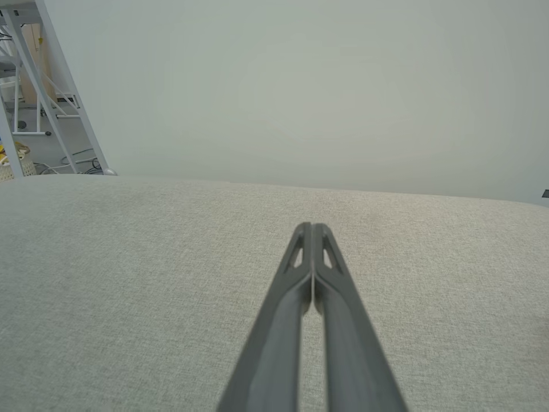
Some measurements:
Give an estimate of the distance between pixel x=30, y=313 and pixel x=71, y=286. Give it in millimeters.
38 mm
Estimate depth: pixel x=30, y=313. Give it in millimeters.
277 mm
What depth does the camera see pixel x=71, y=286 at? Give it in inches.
11.8 in
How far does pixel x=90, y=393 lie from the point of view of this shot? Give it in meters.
0.213 m
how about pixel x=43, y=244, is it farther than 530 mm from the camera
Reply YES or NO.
NO
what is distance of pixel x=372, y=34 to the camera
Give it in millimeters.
480 mm
